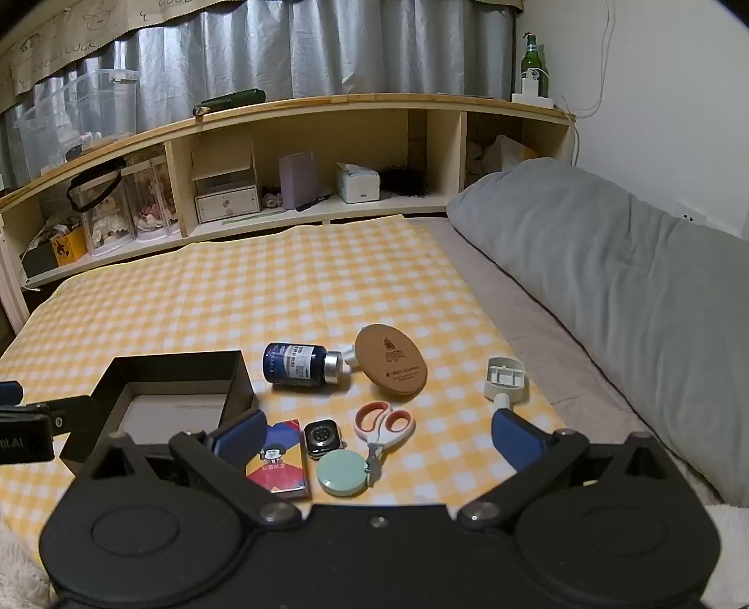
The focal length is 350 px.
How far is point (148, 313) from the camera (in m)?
0.539
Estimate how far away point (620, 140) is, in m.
0.614
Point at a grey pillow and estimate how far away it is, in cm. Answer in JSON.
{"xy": [609, 263], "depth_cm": 45.2}
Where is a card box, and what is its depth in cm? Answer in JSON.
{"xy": [281, 462], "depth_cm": 31.2}
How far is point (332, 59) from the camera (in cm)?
81.1
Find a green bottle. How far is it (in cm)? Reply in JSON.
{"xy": [532, 61], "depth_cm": 74.4}
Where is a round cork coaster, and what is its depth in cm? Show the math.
Position in the image: (391, 361)
Edges: (359, 333), (423, 388)
Span in pixels = sqrt((423 - 359)^2 + (388 - 333)^2) = 84 px
Real span ≈ 10.1 cm
Depth = focal length * real span / span in pixels = 350 * 10.1 / 84 = 42.1 cm
